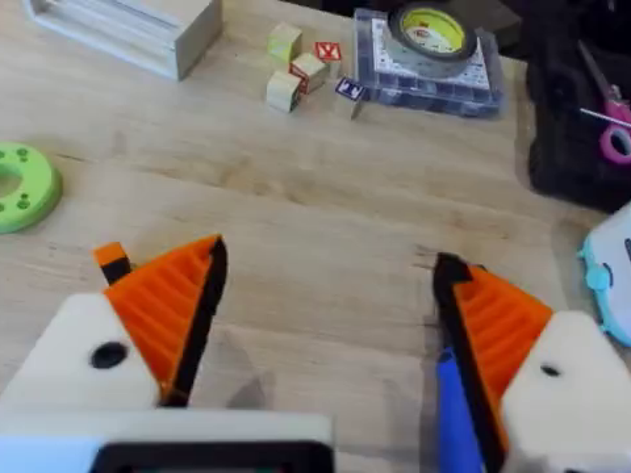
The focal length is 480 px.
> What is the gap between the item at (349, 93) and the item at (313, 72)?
about 2.4 centimeters
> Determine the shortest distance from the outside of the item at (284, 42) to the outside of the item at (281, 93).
about 4.9 centimeters
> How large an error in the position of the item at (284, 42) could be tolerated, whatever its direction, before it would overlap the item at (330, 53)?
about 1.9 centimeters
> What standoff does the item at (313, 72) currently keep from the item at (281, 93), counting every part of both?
about 1.1 centimeters
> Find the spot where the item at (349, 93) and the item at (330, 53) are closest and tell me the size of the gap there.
about 2.7 centimeters
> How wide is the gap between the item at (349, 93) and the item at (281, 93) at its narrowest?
about 4.2 centimeters
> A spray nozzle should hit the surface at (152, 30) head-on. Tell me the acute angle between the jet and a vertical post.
about 62°
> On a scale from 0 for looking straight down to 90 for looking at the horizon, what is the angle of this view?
about 30°
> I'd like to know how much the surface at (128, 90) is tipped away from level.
about 0°
